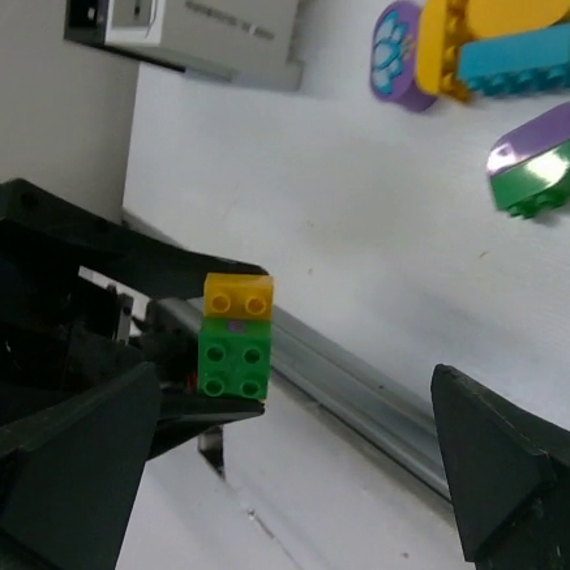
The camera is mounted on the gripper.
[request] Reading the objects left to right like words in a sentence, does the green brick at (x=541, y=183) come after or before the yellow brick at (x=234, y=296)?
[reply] After
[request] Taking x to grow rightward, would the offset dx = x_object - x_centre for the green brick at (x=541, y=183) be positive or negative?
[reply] Positive
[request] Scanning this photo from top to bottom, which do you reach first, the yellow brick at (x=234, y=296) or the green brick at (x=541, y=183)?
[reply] The green brick
